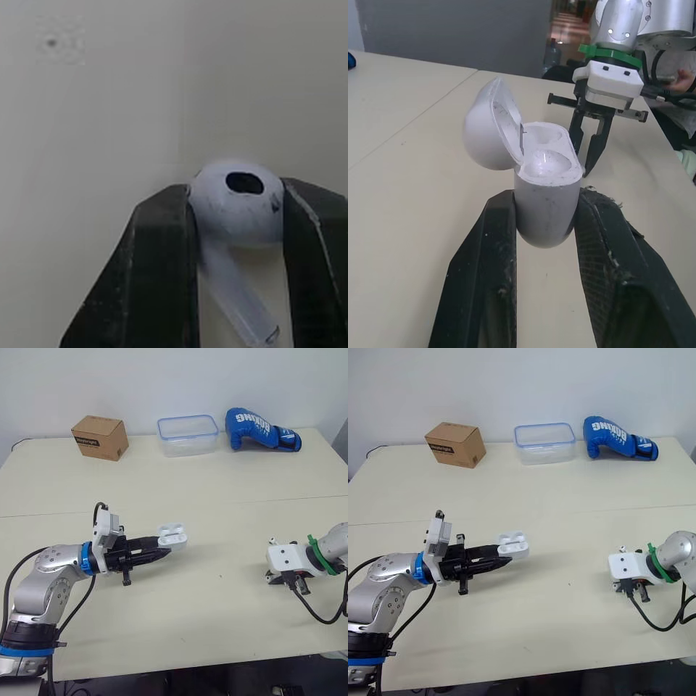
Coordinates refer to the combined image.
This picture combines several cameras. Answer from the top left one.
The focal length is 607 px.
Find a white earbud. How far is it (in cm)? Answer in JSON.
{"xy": [234, 206], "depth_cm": 9.2}
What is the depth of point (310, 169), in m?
0.103
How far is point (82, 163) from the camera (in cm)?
10.0
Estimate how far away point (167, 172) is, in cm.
10.1
